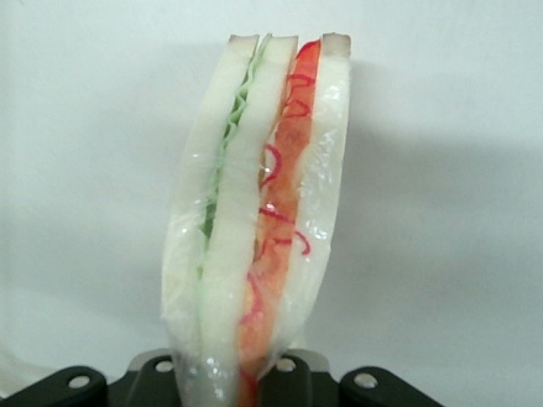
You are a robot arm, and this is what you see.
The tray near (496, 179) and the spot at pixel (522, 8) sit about 80 mm from each other.
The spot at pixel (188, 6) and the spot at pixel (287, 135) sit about 110 mm from each other.
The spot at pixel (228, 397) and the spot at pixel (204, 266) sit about 32 mm from each other.
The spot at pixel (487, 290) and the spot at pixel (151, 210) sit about 180 mm from each other.
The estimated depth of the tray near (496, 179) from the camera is 234 mm.
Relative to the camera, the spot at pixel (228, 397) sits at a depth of 117 mm.
